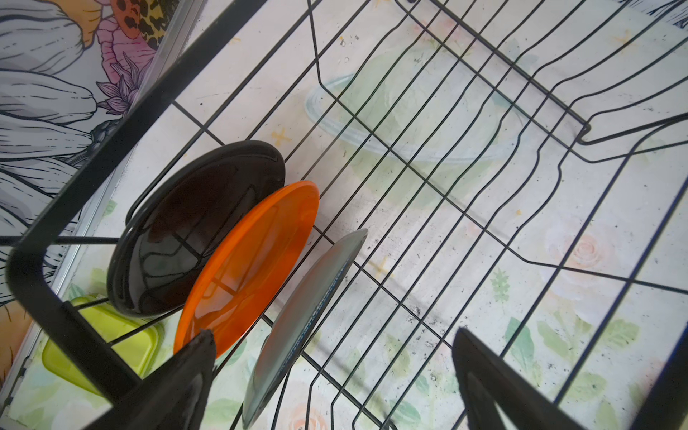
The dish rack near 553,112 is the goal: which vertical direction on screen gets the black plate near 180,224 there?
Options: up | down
up

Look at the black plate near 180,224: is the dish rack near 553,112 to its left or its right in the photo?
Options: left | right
right

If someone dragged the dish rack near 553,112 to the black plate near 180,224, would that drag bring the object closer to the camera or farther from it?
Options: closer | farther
closer

